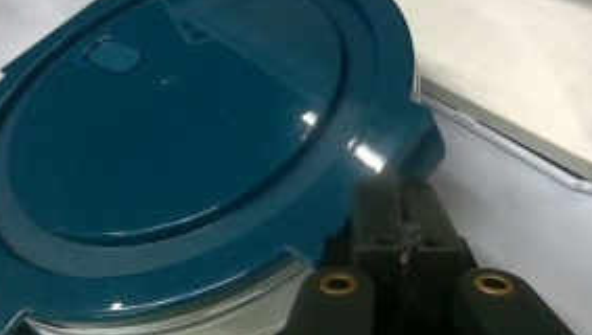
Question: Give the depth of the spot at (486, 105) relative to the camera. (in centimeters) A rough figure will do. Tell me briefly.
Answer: That's 18 centimetres.

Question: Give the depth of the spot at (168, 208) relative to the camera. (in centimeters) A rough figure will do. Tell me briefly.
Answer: That's 10 centimetres.

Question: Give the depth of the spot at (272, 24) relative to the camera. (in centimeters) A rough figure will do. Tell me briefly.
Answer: That's 15 centimetres.

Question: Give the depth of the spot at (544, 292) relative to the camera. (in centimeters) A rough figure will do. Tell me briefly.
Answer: That's 14 centimetres.

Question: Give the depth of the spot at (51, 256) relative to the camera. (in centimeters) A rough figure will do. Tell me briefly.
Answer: That's 10 centimetres.

